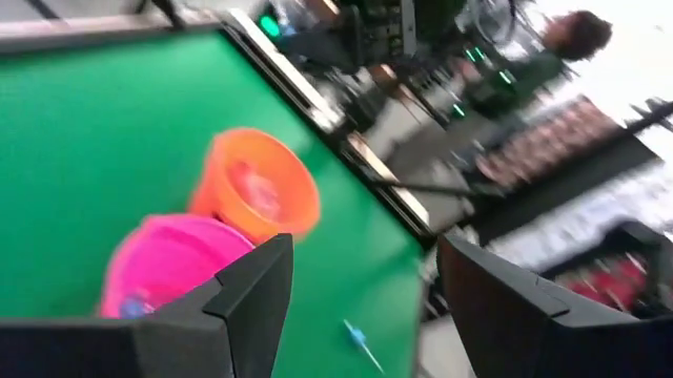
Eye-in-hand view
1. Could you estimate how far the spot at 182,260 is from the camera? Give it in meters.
Roughly 0.349 meters from the viewpoint.
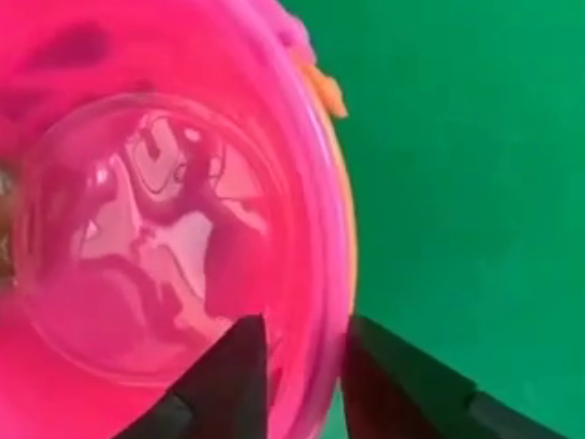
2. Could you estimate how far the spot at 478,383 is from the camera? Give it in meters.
Roughly 0.239 meters from the viewpoint.
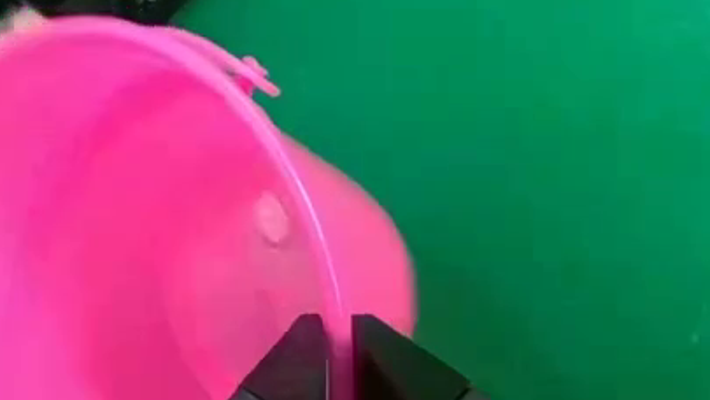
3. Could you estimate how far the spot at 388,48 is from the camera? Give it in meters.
Roughly 0.326 meters from the viewpoint.
